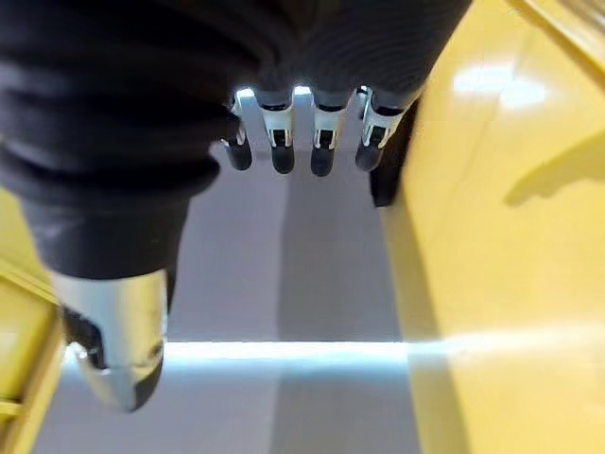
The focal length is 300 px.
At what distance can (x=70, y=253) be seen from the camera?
0.059m

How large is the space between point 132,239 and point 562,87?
28.6 cm

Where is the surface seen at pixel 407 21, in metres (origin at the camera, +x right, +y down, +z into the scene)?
(0.030, -0.055, 0.075)

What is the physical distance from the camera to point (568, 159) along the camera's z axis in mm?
209

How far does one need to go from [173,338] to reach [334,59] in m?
0.782

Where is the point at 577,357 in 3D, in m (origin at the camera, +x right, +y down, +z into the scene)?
(0.206, 0.083, 0.210)

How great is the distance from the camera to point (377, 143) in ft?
0.580

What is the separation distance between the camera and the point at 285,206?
0.864 m

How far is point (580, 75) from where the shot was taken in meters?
0.186

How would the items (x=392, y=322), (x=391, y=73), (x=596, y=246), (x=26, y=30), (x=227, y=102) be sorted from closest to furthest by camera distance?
1. (x=26, y=30)
2. (x=227, y=102)
3. (x=391, y=73)
4. (x=596, y=246)
5. (x=392, y=322)

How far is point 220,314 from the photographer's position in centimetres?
75.4

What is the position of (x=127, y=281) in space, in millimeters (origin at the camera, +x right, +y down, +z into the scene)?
(-35, 9, 66)

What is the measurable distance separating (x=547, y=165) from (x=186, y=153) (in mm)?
281

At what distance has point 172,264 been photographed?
0.076 m

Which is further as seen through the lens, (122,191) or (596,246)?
(596,246)

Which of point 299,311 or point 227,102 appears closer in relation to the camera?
point 227,102

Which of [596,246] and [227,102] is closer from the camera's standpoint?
[227,102]

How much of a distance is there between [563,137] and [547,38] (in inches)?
2.81

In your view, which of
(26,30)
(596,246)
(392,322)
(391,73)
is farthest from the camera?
(392,322)

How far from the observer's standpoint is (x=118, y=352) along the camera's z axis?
74 millimetres

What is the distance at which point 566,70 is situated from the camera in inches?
7.76

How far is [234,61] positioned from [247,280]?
0.742 metres

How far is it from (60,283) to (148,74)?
0.154 ft
